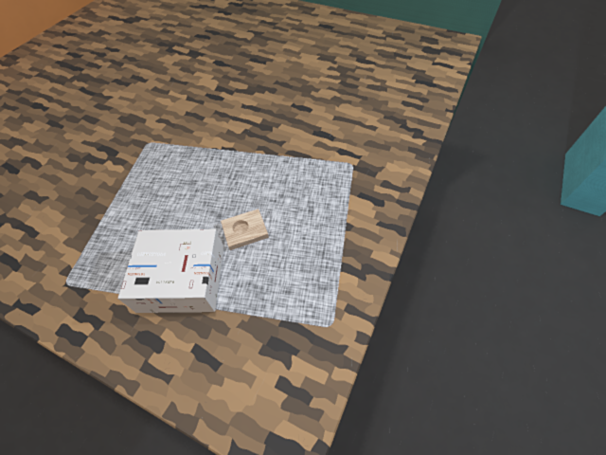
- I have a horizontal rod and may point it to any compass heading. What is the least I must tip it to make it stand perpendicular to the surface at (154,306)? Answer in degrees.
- 0°.
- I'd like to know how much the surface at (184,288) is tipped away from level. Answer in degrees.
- 0°.
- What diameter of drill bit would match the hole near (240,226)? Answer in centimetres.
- 2.6 cm.
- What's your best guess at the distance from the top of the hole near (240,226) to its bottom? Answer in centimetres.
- 1.0 cm.
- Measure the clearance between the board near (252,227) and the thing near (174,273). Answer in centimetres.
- 0.7 cm.
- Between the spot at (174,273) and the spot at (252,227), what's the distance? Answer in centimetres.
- 13.7 cm.
